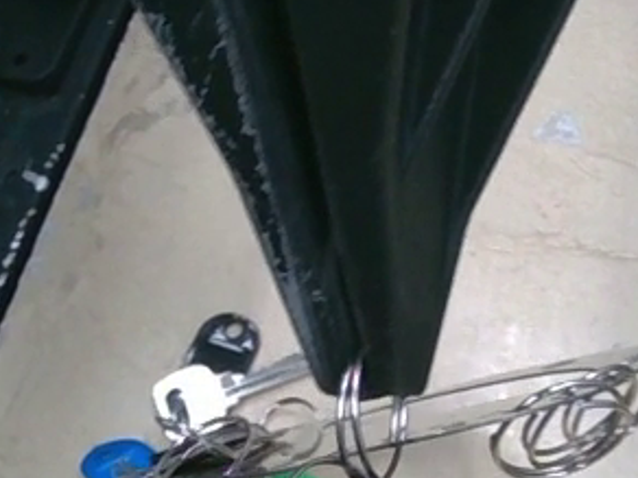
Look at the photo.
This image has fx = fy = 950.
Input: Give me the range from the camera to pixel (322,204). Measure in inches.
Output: 4.9 inches
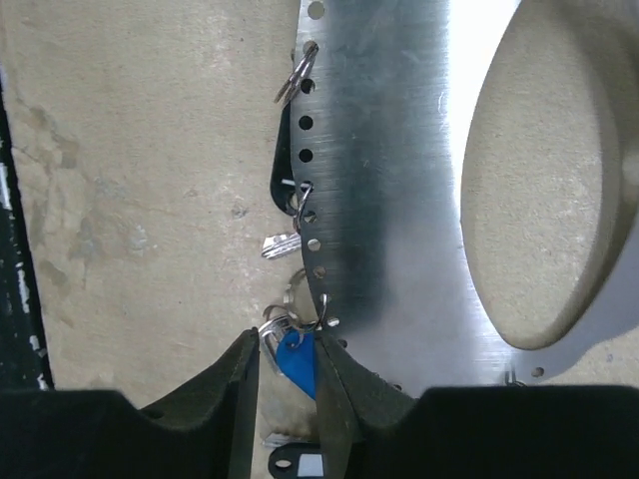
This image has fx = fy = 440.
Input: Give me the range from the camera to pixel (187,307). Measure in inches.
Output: 6.8 inches
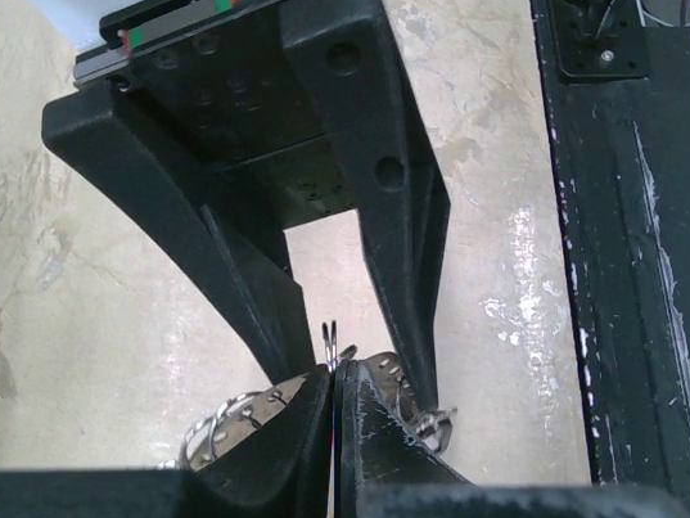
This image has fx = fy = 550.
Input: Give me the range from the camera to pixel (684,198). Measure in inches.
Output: 14.9 inches
